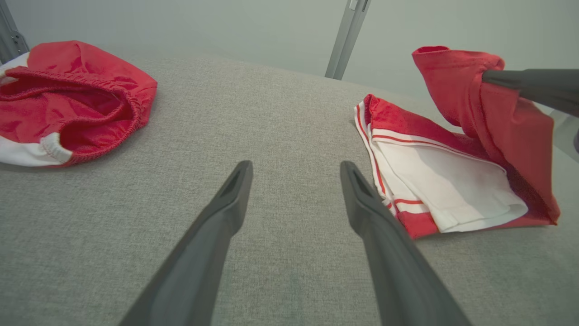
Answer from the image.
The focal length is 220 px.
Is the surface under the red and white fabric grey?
Yes, it is grey.
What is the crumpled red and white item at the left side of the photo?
A piece of clothing
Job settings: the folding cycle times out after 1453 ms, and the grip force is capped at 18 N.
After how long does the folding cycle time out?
The folding cycle times out after 1453 ms.
How far does the garment @ [434, 167] lie from the point of view of this shot? In inches, please. Tell me briefly.
I'd estimate 9.7 inches.
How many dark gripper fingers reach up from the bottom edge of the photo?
There are two gripper fingers reaching up from the bottom edge.
